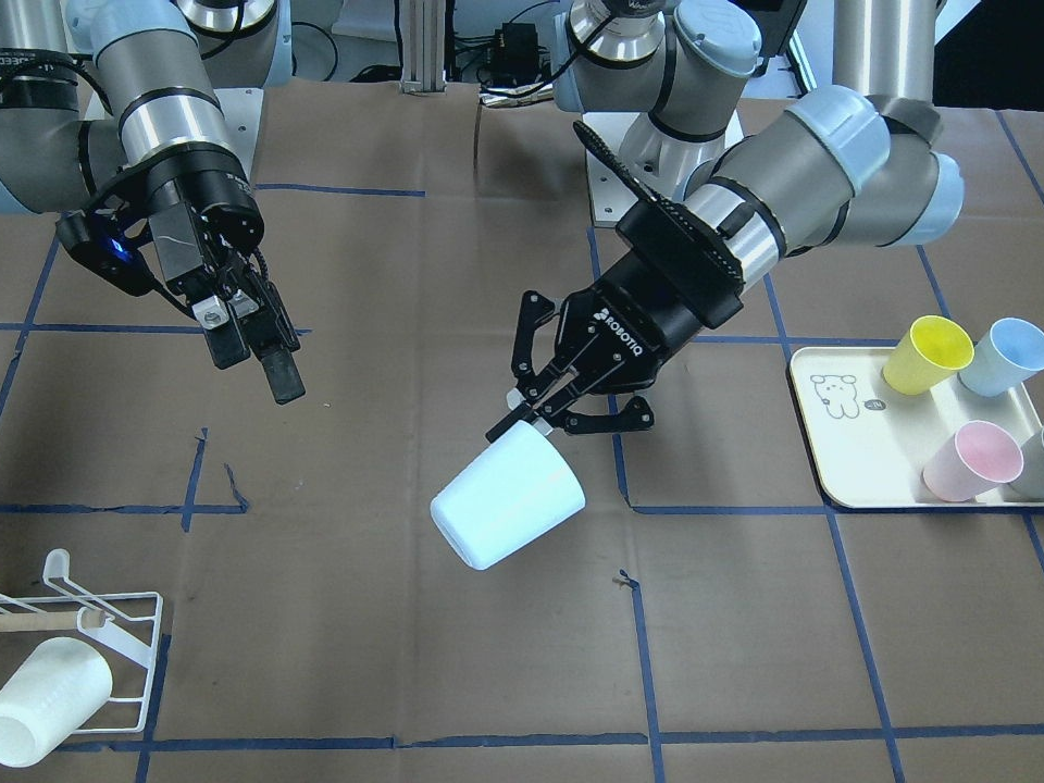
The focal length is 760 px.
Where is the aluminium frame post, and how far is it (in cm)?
(422, 22), 109.2 cm
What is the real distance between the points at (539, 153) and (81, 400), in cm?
71.1
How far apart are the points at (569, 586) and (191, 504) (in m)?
0.426
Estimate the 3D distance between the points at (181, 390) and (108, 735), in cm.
38.2
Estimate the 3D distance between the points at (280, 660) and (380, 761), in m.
0.141
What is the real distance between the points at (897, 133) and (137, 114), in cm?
57.3
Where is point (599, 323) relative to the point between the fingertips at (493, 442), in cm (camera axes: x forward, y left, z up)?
-0.7, -7.3, 8.1
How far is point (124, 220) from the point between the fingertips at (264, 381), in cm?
16.7
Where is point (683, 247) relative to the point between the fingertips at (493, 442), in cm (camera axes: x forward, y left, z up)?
-8.4, -10.9, 11.8
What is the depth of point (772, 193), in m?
0.493
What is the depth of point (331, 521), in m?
0.838
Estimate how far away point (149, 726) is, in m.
0.727
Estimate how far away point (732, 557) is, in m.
0.842
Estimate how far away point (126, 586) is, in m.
0.796
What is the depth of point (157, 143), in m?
0.523
